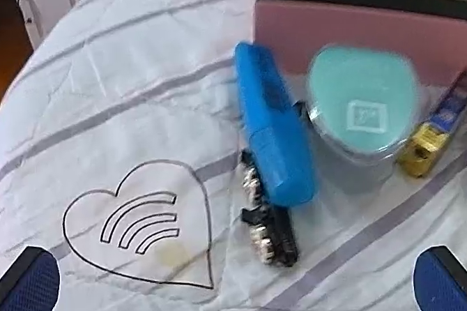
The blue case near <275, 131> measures 2.5 centimetres across.
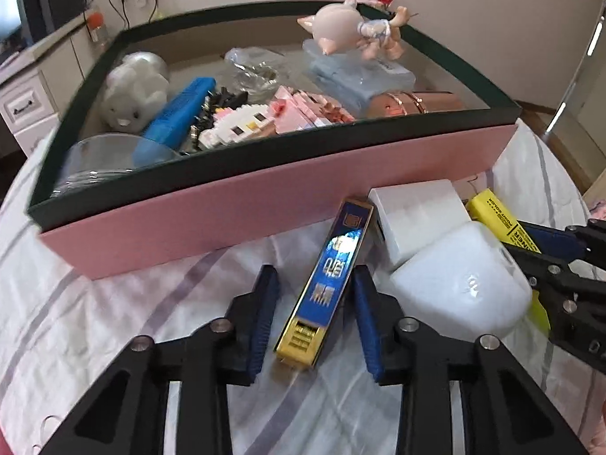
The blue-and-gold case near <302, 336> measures 1.5 centimetres across.
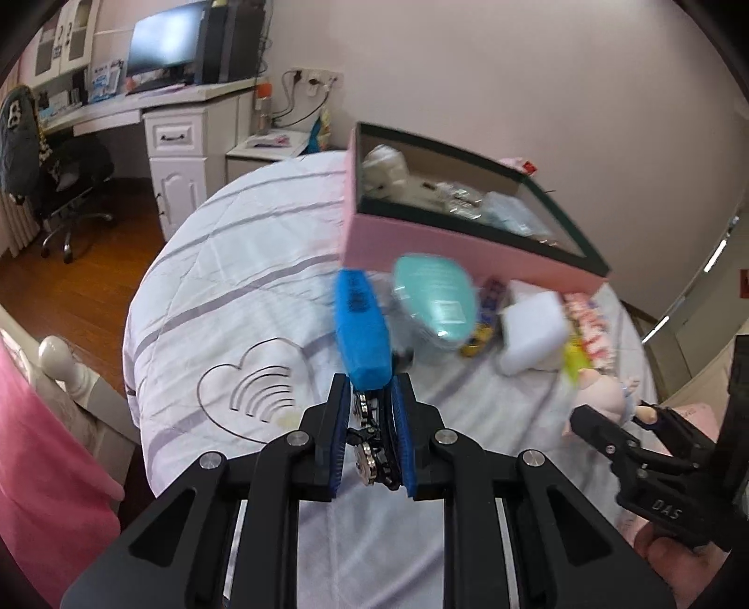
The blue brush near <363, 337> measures 2.4 centimetres across.
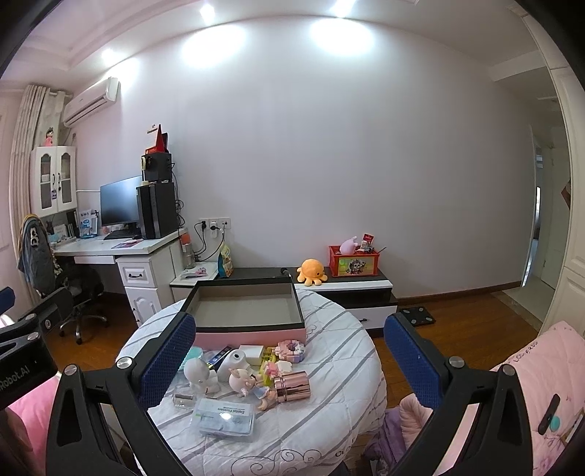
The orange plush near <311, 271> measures 16.2 centimetres across.
